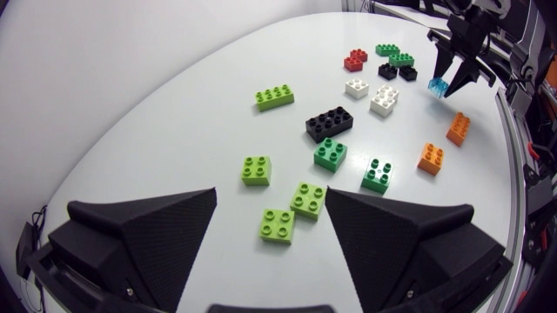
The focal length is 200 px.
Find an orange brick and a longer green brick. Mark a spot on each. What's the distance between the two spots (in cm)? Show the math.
Orange brick: at (430, 163), depth ≈ 18.5 cm
Longer green brick: at (271, 98), depth ≈ 32.6 cm
Difference in the image plane ≈ 22.1 cm
Depth difference = 32.6 − 18.5 = 14.1 cm
Distance = √(difference in the image plane² + depth difference²) = √(22.1² + 14.1²) = 26.2 cm
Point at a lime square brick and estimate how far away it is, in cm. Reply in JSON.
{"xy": [306, 203], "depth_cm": 19.2}
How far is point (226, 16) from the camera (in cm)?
61.6
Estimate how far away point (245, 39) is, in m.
0.653
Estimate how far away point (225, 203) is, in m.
0.232
